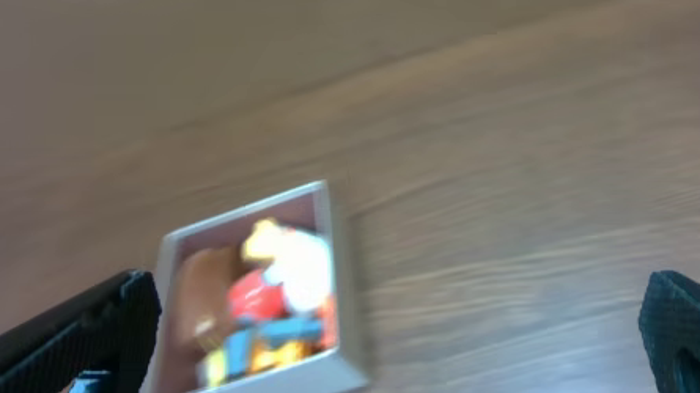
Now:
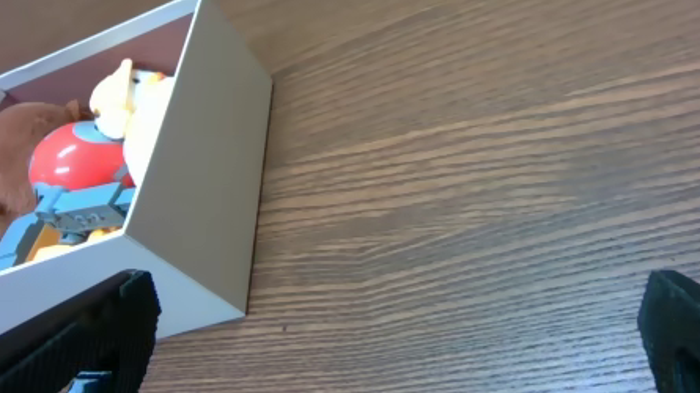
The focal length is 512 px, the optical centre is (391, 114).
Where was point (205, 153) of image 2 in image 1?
[342, 293]
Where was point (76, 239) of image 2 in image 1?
[274, 348]
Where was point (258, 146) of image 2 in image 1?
[354, 274]
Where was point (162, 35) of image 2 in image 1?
[289, 205]
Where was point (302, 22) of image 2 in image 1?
[360, 175]
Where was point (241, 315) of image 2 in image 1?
[368, 383]
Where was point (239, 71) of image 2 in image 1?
[340, 228]
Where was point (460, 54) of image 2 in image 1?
[473, 214]
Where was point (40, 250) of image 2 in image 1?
[257, 356]
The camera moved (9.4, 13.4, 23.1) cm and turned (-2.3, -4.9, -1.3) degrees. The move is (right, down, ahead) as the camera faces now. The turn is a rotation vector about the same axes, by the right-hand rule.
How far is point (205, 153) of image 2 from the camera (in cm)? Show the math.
Match in image 1: (342, 293)
Lens distortion: small
Corrected for the turn = (342, 293) rotated by (2.3, 4.9, 1.3) degrees = (383, 269)
Shift in x = 383 − 205 = 178 px
Pixels from centre = 383 − 391 = -8 px
Depth = (focal length × move right − pixels from centre × move ahead) / shift = (512 × 9.4 − (-8) × 23.1) / 178 = (4812.8 − (-184.8)) / 178 = 4997.6 / 178 = 28.1 cm
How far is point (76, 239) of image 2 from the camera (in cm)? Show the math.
Match in image 1: (274, 348)
Lens distortion: small
Corrected for the turn = (274, 348) rotated by (2.3, 4.9, 1.3) degrees = (316, 318)
Shift in x = 316 − 76 = 240 px
Pixels from centre = 316 − 391 = -75 px
Depth = (focal length × move right − pixels from centre × move ahead) / shift = (512 × 9.4 − (-75) × 23.1) / 240 = (4812.8 − (-1732.5)) / 240 = 6545.3 / 240 = 27.3 cm
